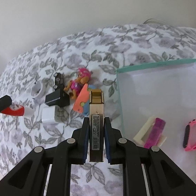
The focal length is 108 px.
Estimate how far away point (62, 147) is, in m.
0.070
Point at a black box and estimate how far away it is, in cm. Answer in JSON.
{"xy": [56, 99], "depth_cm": 22.9}
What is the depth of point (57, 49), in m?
0.411
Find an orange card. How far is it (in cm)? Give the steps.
Position in the image: (82, 100)
Edge pixels: (79, 113), (88, 84)
Apparent span = sqrt((88 - 79)^2 + (113 - 84)^2) = 30 px
Actual span: about 6.7 cm
Depth = focal length * actual span / apparent span = 108 * 6.7 / 30 = 24.1 cm
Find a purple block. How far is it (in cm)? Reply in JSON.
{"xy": [154, 132], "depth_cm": 14.0}
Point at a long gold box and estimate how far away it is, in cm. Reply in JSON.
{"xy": [96, 123], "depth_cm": 10.8}
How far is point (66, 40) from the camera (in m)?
0.429
